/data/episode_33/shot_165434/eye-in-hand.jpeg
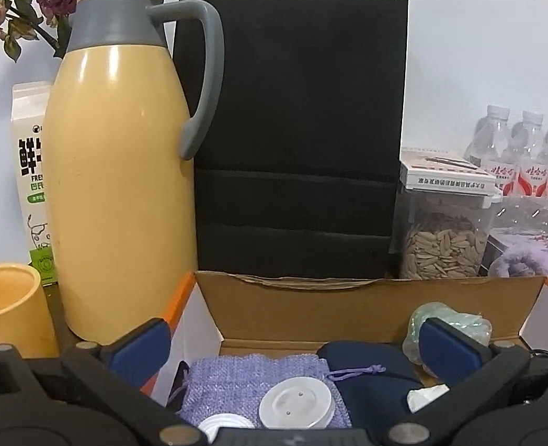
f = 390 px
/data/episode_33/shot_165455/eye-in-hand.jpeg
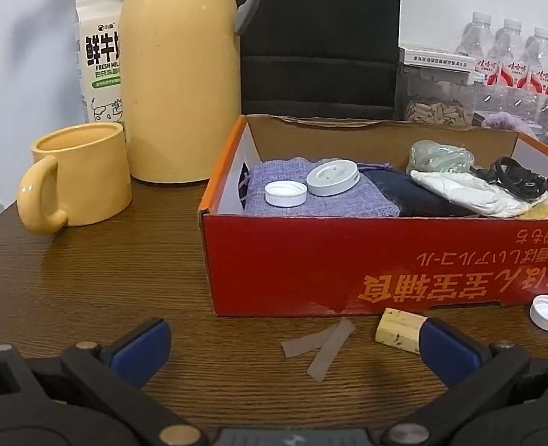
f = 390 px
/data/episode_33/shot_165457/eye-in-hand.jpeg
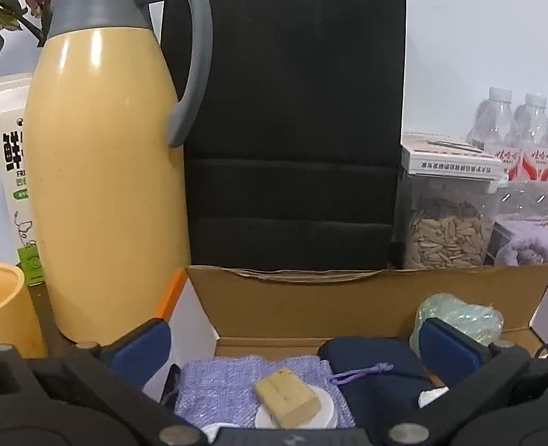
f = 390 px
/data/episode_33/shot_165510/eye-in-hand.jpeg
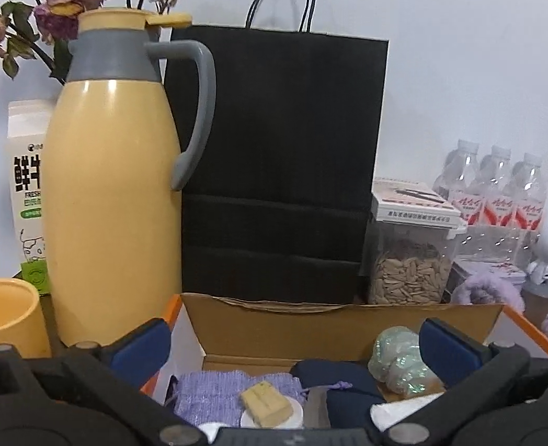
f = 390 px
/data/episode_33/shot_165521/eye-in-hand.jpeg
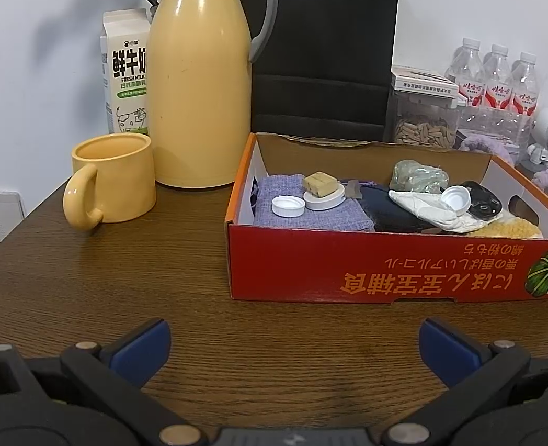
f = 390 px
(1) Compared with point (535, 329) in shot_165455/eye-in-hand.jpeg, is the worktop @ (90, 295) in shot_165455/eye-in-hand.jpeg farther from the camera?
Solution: Yep
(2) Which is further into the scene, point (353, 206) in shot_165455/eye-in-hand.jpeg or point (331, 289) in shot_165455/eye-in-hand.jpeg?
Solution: Point (353, 206) in shot_165455/eye-in-hand.jpeg
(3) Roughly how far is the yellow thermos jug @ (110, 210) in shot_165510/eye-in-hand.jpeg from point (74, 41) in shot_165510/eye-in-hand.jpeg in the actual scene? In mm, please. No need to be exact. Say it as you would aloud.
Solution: One hundred sixty-nine millimetres
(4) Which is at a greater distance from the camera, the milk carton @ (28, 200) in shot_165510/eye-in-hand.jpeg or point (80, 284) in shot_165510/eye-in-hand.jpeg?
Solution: The milk carton @ (28, 200) in shot_165510/eye-in-hand.jpeg
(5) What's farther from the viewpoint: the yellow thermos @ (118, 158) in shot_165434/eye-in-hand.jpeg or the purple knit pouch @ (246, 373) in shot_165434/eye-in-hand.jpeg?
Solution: The yellow thermos
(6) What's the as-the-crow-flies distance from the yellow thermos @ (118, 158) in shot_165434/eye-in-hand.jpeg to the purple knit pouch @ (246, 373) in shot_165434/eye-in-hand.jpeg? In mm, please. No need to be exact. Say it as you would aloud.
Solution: One hundred seventy-five millimetres
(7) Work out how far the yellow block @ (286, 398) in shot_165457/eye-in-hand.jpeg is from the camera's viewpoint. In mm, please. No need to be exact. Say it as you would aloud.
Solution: One hundred seventy millimetres
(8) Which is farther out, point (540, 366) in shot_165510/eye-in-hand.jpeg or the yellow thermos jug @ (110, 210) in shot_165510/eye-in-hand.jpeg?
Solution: The yellow thermos jug @ (110, 210) in shot_165510/eye-in-hand.jpeg
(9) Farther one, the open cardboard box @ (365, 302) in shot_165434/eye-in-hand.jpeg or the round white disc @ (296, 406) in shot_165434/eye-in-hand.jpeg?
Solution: The open cardboard box
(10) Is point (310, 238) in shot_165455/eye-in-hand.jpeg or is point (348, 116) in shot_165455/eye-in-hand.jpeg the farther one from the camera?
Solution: Point (348, 116) in shot_165455/eye-in-hand.jpeg
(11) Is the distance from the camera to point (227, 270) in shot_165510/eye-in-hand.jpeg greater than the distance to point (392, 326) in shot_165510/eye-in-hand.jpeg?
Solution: Yep
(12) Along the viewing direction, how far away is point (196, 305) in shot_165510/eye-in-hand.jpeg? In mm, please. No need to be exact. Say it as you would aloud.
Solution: Three hundred twenty-nine millimetres
